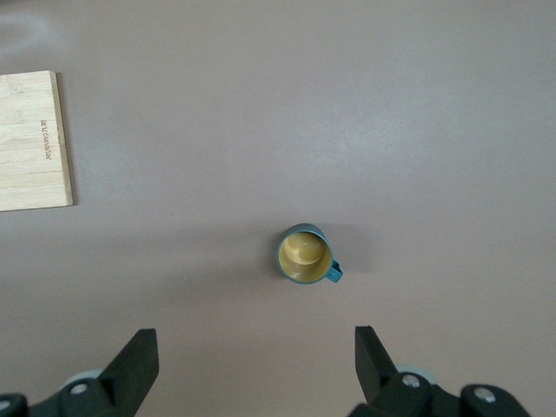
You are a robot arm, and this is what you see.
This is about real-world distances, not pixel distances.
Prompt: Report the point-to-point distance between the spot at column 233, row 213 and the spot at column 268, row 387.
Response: roughly 0.333 m

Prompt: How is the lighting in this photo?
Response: The lighting is soft and fairly even, with faint shadows and a mild sheen on the surface.

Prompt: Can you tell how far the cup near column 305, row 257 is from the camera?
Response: roughly 0.593 m

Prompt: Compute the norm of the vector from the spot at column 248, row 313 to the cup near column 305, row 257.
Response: roughly 0.149 m

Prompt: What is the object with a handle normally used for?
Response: Holding drinks

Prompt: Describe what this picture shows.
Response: A blue mug with a yellow inside sits on a plain greyish surface, with part of a pale wooden board at the left and two black gripper fingers at the bottom.

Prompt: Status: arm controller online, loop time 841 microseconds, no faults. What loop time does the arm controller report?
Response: The arm controller reports a loop time of 841 microseconds.

